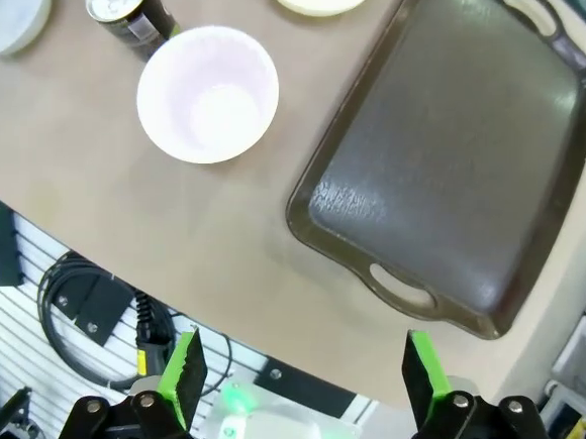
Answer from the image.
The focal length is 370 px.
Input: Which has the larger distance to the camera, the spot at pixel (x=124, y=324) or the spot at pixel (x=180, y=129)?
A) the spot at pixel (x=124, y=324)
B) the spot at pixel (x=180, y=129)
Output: A) the spot at pixel (x=124, y=324)
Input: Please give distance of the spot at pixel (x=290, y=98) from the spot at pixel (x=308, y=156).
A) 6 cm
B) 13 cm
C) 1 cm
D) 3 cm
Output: A) 6 cm
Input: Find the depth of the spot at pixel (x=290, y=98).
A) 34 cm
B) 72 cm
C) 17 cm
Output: A) 34 cm
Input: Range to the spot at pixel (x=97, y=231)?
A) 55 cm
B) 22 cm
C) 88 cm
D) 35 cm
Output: D) 35 cm
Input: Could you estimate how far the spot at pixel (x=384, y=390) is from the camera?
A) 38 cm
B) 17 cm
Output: A) 38 cm
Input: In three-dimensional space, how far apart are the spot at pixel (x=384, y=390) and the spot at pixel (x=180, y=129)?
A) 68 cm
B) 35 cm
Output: B) 35 cm
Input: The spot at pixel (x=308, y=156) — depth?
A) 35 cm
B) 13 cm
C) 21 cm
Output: A) 35 cm
